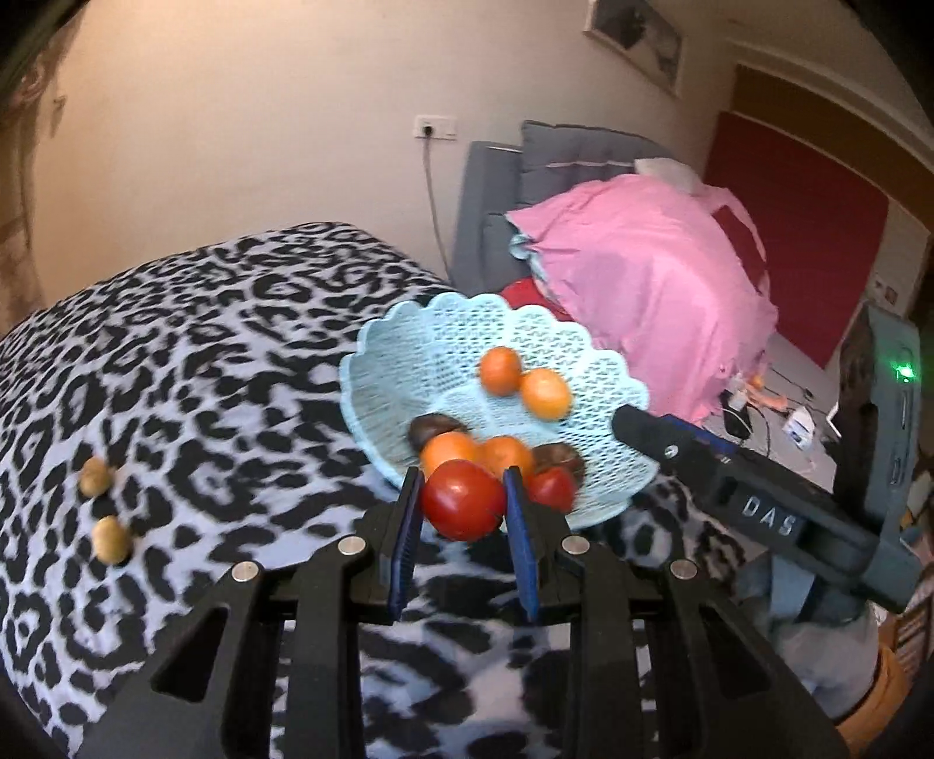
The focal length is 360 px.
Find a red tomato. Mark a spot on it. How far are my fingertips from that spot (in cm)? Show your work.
Where the fingertips would meet: pixel (462, 479), depth ≈ 13.1 cm
Red tomato: pixel (462, 499), depth ≈ 10.8 cm
Ahead = object depth − fingertip depth = 10.8 − 13.1 = -2.3 cm
Right of the fingertips ≈ 0.0 cm
Down from the fingertips ≈ 0.1 cm
Straight-line distance = √(ahead² + right² + down²) = √((-2.3)² + 0.0² + 0.1²) = 2.3 cm
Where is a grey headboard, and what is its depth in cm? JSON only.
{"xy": [504, 177], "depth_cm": 126.6}
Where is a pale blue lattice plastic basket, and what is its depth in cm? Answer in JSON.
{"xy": [416, 359], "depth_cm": 28.4}
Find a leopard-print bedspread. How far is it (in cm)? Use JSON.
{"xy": [192, 370], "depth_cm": 24.6}
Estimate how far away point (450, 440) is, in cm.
19.2
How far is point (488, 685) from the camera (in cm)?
13.0
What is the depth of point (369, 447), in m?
0.18
